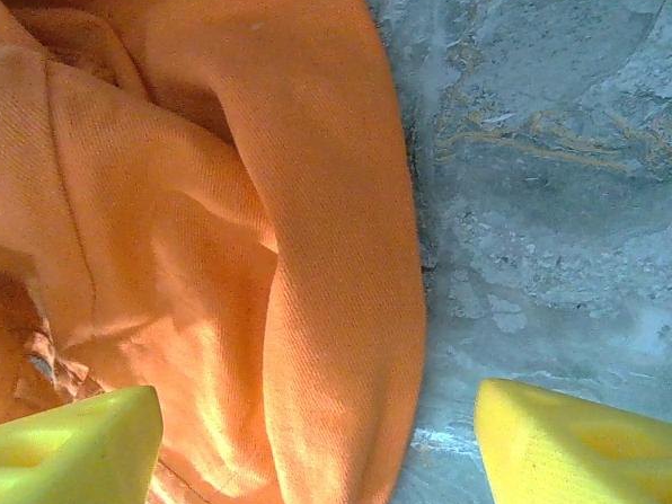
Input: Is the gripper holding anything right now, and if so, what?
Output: Nothing is held between its fingers.
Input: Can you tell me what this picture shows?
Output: A crumpled orange cloth lies on a mottled blue-grey surface, with two yellow gripper fingertips at the bottom edge of the view.
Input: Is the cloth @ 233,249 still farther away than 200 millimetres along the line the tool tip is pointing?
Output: no
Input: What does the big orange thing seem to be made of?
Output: It seems to be made of woven fabric.
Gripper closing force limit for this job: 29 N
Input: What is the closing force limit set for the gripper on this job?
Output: The closing force limit is 29 N.
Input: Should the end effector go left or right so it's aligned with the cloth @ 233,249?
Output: left
